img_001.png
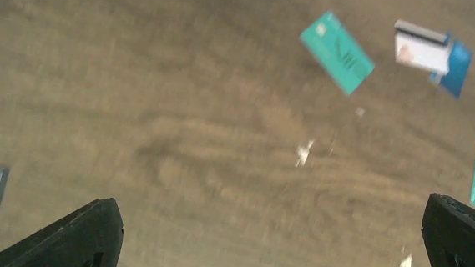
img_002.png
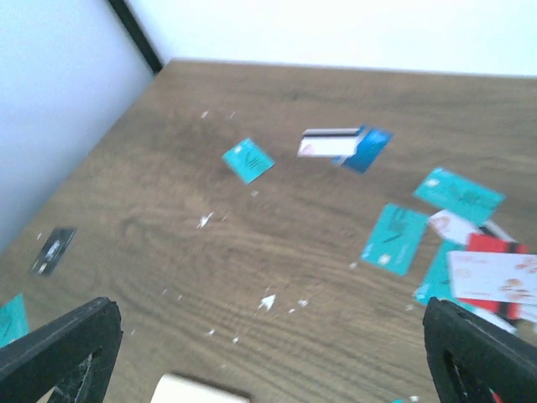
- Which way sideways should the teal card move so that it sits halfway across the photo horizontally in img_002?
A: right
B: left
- B
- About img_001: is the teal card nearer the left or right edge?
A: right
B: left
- A
